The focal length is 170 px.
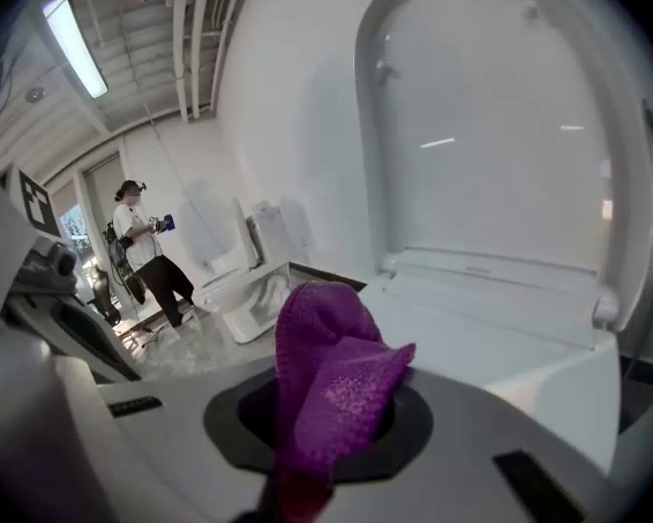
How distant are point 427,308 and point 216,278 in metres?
1.21

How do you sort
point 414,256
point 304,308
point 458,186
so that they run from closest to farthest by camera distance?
point 304,308, point 458,186, point 414,256

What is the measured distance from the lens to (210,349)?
1.03 meters

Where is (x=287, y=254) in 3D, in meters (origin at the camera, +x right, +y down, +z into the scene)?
(-0.236, -0.043, 1.053)

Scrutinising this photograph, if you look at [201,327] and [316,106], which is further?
[201,327]

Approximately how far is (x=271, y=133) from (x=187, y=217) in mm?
1894

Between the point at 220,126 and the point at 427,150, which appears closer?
the point at 427,150

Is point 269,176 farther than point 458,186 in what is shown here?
Yes

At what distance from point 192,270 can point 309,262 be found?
76.43 inches

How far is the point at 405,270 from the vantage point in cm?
30.2

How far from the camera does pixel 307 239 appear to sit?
146.5 cm

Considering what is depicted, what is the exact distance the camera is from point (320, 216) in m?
1.17

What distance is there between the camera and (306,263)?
1707 mm

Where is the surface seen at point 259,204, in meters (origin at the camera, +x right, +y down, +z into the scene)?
(-0.391, -0.331, 0.954)

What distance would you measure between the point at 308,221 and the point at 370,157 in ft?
3.49

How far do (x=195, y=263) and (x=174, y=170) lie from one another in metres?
1.44

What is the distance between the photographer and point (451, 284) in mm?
234

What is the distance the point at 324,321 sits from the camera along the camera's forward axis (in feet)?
0.32

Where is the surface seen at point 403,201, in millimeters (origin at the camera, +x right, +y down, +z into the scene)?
(143, -112, 305)

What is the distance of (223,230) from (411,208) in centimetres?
275.3

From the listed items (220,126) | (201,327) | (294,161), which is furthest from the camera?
(220,126)

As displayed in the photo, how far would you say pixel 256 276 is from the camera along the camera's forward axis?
95.5 cm

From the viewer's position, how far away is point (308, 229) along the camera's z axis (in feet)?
4.51
